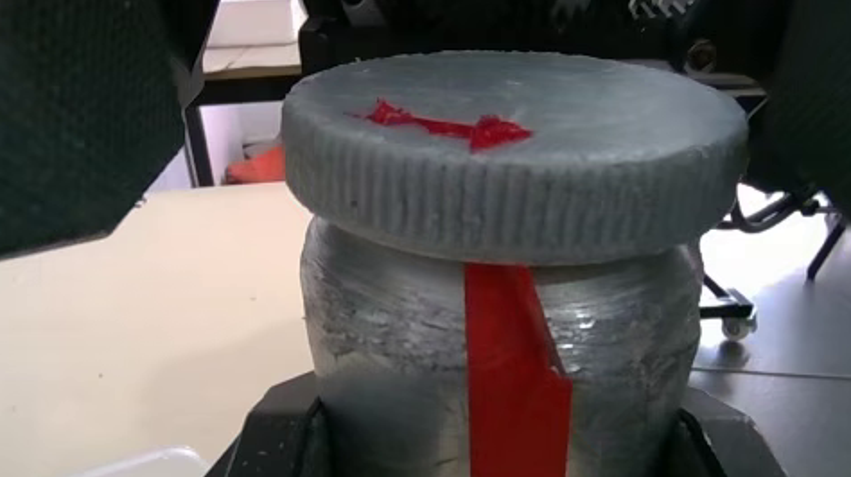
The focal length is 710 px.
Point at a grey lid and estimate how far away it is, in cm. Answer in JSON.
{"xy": [631, 165], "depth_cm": 5.8}
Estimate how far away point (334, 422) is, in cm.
8.0
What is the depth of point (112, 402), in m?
0.383
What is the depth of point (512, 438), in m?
0.068
